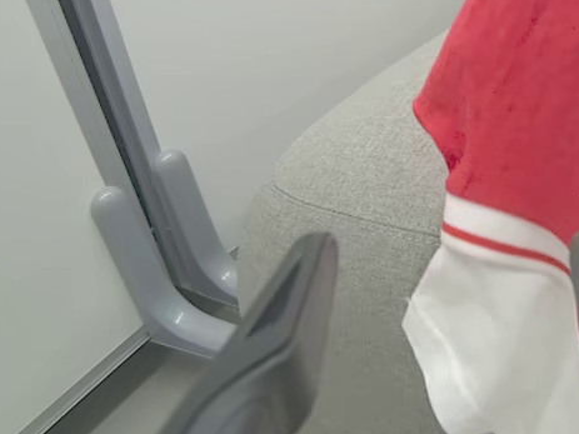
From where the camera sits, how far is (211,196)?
30.99 inches

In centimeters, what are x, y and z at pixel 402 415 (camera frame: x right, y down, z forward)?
(6.7, 12.2, 37.3)

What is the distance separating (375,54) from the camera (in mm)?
969

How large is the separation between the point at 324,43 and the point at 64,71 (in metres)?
0.370

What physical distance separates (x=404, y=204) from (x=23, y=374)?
1.476 feet

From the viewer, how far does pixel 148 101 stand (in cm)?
69.0

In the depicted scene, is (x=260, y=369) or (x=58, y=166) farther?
(x=58, y=166)

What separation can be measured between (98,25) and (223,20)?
15.2 cm

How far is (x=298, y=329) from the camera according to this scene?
88 millimetres

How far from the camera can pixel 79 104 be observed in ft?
2.085

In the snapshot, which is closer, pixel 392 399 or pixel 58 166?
pixel 392 399

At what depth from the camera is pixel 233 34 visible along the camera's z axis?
752mm

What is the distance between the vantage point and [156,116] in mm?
704

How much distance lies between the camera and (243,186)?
818 millimetres

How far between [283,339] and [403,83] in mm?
400

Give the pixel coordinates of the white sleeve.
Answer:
(522,389)

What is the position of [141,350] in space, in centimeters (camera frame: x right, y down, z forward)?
(-17.3, 16.4, 83.3)

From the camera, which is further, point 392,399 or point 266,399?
point 392,399
